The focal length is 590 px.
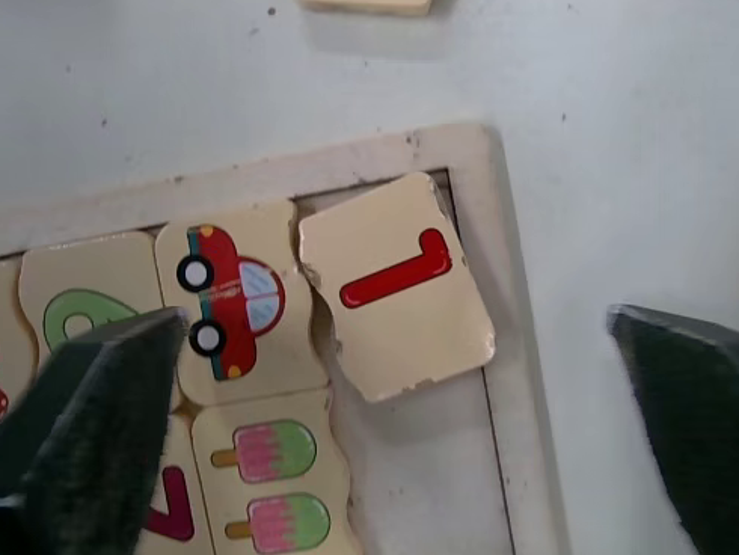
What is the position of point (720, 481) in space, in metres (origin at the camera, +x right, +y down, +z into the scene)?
(0.045, 0.026, 0.077)

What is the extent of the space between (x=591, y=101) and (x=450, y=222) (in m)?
0.035

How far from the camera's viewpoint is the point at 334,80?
4.48 inches

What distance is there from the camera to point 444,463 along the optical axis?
11.3 cm

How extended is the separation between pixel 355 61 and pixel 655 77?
0.056 metres

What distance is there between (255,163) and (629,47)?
0.238ft

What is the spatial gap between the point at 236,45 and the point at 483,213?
0.057 meters

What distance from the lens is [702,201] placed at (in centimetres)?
11.2

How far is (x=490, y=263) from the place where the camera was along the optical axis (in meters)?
0.112

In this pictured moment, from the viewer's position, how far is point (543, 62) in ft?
0.369

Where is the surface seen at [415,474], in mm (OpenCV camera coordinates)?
(9, 38, 113)

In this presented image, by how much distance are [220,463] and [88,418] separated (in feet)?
0.171

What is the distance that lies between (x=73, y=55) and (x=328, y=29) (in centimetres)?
5.1

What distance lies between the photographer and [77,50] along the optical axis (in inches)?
4.55

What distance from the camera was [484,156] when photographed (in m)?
0.112

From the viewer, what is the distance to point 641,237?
0.113 metres

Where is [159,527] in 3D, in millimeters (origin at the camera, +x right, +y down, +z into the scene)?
(-41, 49, 113)

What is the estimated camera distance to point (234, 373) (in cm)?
11.2
